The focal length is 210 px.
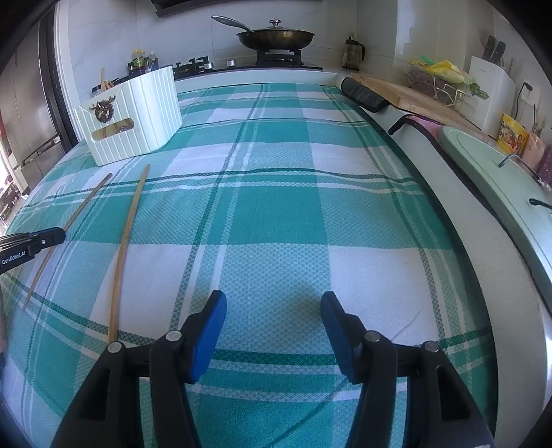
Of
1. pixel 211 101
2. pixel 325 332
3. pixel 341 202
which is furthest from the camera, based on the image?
pixel 211 101

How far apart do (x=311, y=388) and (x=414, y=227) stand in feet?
0.505

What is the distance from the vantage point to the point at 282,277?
137 millimetres

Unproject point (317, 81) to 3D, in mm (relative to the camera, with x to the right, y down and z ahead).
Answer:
(140, -487, 513)

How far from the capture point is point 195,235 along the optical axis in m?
0.162

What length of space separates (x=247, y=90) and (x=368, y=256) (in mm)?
572

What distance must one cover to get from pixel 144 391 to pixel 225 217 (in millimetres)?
146

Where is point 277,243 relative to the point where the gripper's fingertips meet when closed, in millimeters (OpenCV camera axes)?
(2, -33, 25)

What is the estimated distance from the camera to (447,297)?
0.372 ft

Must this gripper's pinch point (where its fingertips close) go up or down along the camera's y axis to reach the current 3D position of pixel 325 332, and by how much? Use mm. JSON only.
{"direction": "down", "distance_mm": 18}

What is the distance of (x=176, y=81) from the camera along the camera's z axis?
20.47 inches

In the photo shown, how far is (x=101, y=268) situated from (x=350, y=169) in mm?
269

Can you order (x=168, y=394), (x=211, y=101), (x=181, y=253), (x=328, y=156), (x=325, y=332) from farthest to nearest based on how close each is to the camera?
(x=211, y=101) → (x=328, y=156) → (x=181, y=253) → (x=325, y=332) → (x=168, y=394)

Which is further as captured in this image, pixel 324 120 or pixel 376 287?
pixel 324 120

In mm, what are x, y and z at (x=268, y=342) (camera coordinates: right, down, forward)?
(-2, 59, 110)

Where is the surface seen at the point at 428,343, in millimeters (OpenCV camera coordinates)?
(64, 43, 61)

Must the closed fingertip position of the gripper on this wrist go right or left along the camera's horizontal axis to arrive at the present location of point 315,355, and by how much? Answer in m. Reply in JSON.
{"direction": "right", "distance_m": 0.023}

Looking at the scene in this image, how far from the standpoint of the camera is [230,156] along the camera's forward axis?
23.8 centimetres

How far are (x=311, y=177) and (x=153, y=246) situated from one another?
160 mm

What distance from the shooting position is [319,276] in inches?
5.36

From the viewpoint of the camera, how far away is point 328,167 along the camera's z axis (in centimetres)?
21.8

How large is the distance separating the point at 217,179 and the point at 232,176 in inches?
0.61

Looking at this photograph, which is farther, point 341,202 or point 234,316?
point 341,202

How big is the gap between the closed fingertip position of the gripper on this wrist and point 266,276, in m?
0.015

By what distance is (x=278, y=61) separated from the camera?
626 millimetres

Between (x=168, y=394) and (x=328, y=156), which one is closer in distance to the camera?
(x=168, y=394)

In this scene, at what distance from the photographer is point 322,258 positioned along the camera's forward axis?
14.5cm
